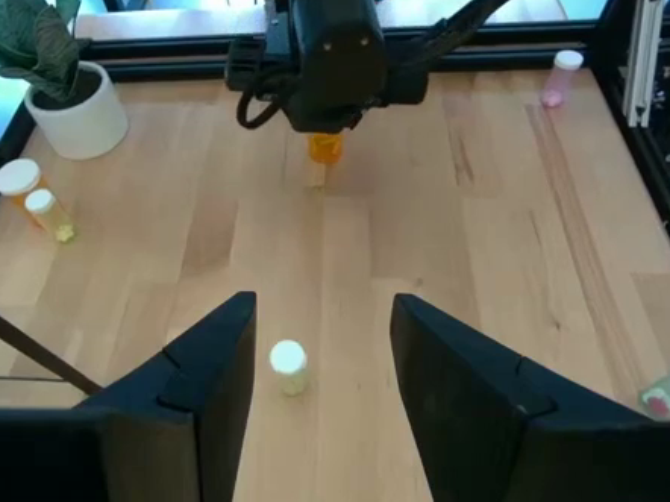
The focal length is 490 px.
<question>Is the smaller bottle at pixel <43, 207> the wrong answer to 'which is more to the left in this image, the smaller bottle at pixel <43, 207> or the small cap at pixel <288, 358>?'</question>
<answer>no</answer>
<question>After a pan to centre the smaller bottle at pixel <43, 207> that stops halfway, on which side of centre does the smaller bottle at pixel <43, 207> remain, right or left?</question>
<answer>left</answer>
